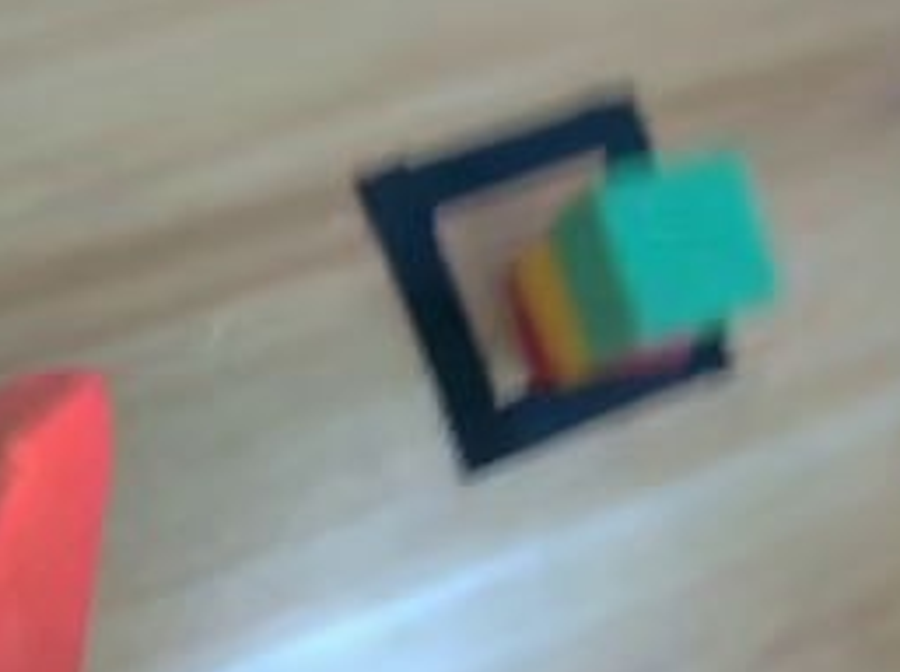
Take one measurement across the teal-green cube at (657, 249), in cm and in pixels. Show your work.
Real size ≈ 5.6 cm
Opposite edges: (565, 278), (763, 217)
Size in the image = √((763 − 565)² + (278 − 217)²) = 207 px
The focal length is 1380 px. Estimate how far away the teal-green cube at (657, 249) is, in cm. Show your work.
Depth = focal length × real size ÷ size in the image = 1380 × 5.6 ÷ 207 = 37.3 cm
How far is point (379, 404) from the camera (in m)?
0.43
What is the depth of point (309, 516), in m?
0.42
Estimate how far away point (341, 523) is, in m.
0.42
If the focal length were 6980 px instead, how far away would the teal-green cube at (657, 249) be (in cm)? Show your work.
Depth = focal length × real size ÷ size in the image = 6980 × 5.6 ÷ 207 = 188.8 cm
